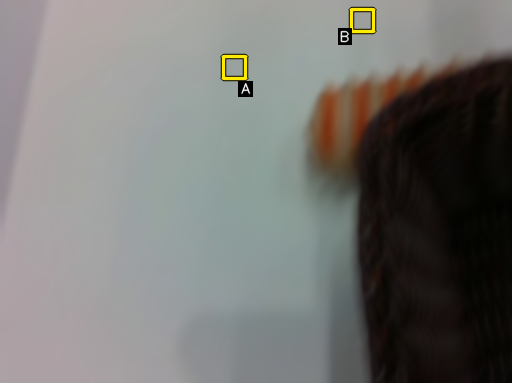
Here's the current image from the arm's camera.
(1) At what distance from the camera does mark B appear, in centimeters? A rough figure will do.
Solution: 36
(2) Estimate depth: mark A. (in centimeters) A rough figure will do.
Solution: 37
